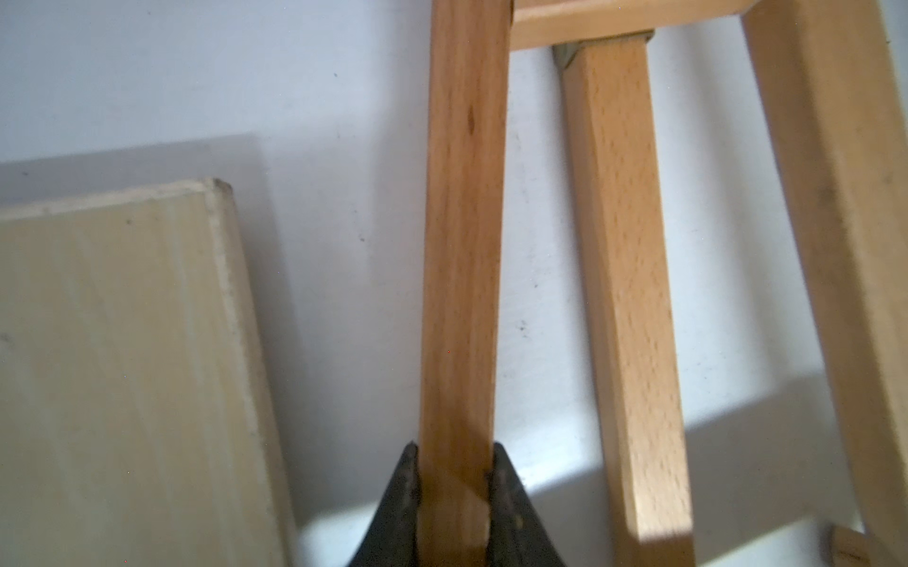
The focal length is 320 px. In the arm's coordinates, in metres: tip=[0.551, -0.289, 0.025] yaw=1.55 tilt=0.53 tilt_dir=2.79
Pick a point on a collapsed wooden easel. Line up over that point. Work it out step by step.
Collapsed wooden easel: pixel (815, 42)
Going straight down, the gripper lands at: (452, 457)
Offset right in the image ≈ 0.096 m
Offset up in the image ≈ 0.110 m
Image right, in the arm's axes = (cos(yaw), sin(yaw)) = (cos(1.55), sin(1.55)) = (0.021, 1.000)
Image up, in the arm's axes = (-sin(yaw), cos(yaw)) = (-1.000, 0.021)
Move = offset right × image right + offset up × image up = 0.096 × (0.021, 1.000) + 0.110 × (-1.000, 0.021) = (-0.108, 0.098) m
Target = tip + move = (0.551, -0.289) + (-0.108, 0.098) = (0.443, -0.191) m
Length of the move = √((-0.108)² + 0.098²) = 0.146 m
Already lined up (within 0.02 m)? 0.146 ≥ 0.02, so no
